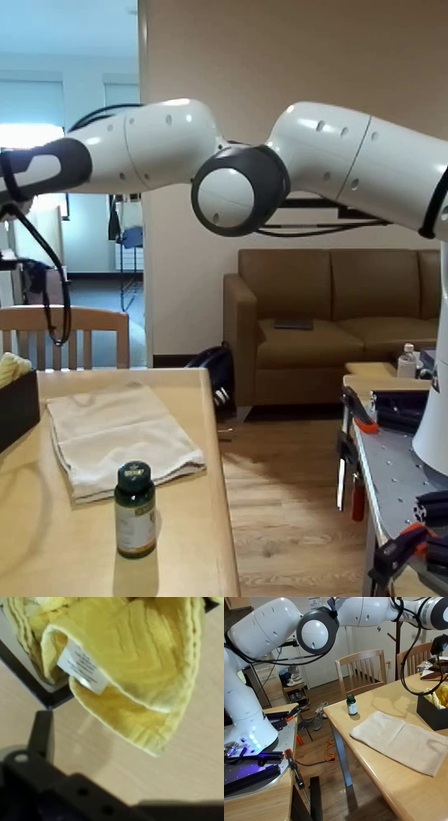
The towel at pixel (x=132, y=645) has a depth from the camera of 0.214m.
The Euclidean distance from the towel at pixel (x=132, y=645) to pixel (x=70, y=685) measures 0.049m.
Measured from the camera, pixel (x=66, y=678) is 0.237m away.
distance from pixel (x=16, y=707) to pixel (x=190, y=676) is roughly 0.204m
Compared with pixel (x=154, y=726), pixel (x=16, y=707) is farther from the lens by 0.135m.
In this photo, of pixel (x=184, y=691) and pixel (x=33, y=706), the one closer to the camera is pixel (x=184, y=691).
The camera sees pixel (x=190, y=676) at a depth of 0.205m.
